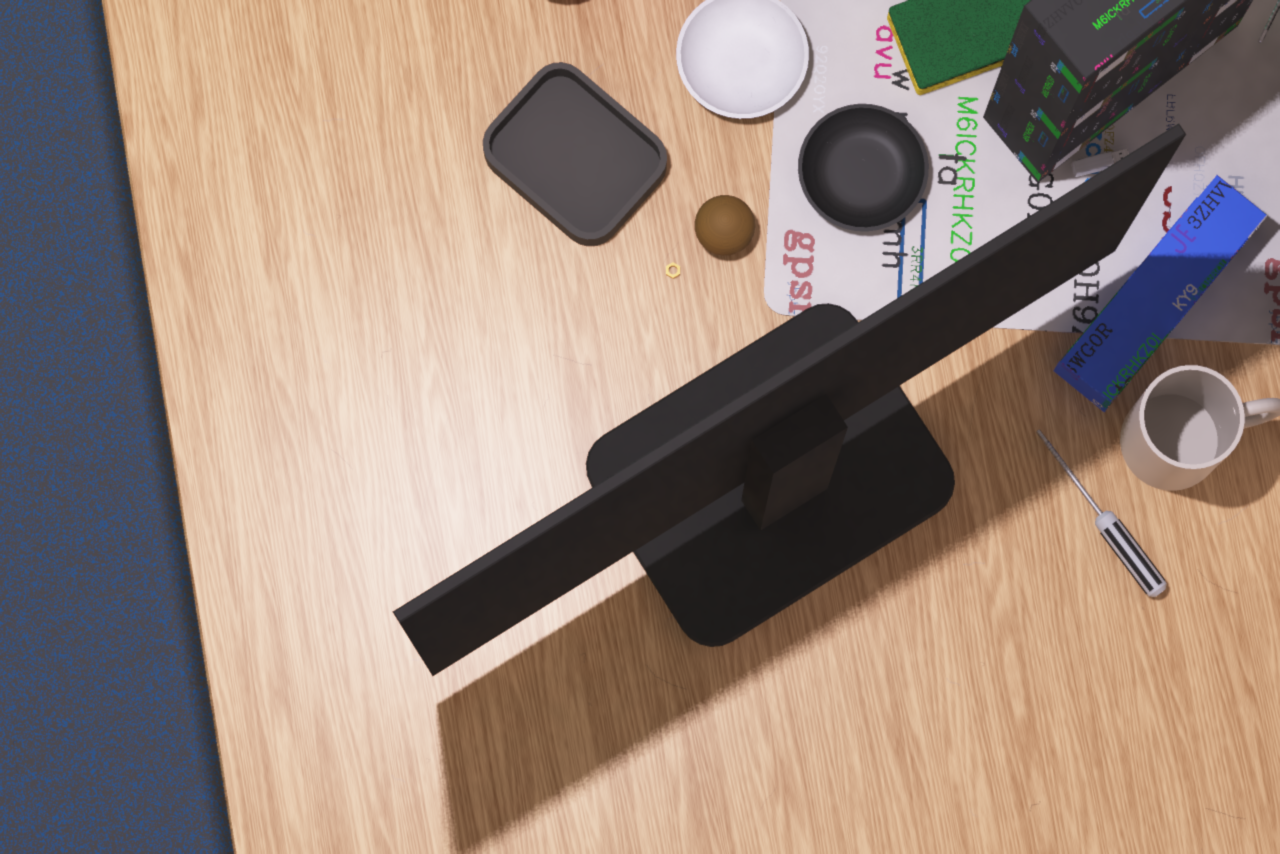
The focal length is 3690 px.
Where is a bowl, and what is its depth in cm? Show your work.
Location: (863, 167)
Endpoints: (798, 167), (928, 167)
Apparent size = 928 − 798 = 130 px
True size ≈ 9.2 cm
Distance from the camera = focal length × true size ÷ apparent size = 3690 × 9.2 ÷ 130 = 261.1 cm
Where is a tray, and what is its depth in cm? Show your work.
Location: (575, 154)
Endpoints: (512, 100), (637, 207)
Apparent size = √((637 − 512)² + (207 − 100)²) = 165 px
True size ≈ 11.9 cm
Distance from the camera = focal length × true size ÷ apparent size = 3690 × 11.9 ÷ 165 = 266.1 cm
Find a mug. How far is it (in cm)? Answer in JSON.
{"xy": [1187, 426], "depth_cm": 258.2}
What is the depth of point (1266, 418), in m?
2.54
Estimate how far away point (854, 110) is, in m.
2.60
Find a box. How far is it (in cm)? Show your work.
Location: (1160, 293)
Endpoints: (1078, 390), (1241, 194)
Apparent size = √((1241 − 1078)² + (390 − 194)²) = 255 px
True size ≈ 17.9 cm
Distance from the camera = focal length × true size ÷ apparent size = 3690 × 17.9 ÷ 255 = 259.0 cm
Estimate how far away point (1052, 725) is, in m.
2.55
